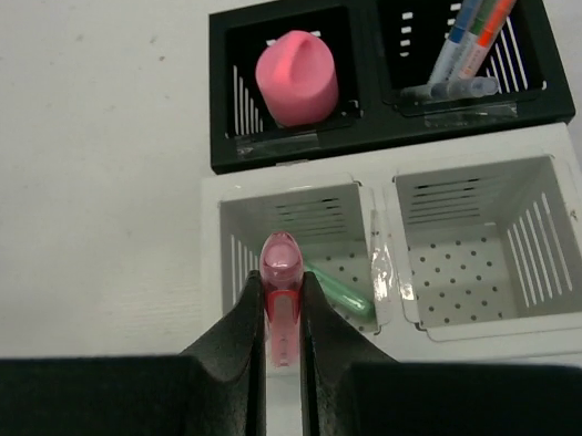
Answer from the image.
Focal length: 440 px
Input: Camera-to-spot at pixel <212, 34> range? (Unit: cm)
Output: 26.7 cm
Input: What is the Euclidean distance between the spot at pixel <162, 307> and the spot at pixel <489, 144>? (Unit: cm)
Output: 27.3 cm
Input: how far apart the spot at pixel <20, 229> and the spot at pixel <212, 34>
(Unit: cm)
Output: 28.1 cm
